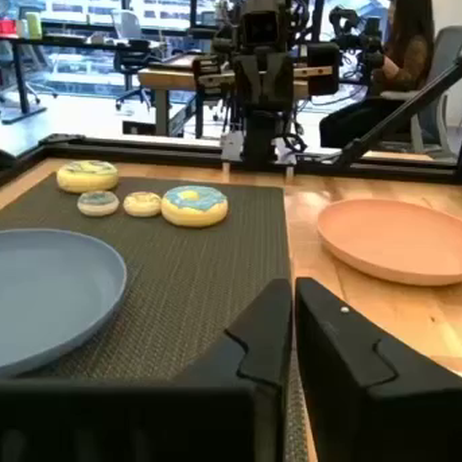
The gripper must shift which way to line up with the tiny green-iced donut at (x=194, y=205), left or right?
left

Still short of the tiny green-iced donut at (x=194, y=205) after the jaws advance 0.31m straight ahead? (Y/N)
Y

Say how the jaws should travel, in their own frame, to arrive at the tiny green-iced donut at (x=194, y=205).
left: 0.084m, down: 0.096m, forward: 0.389m

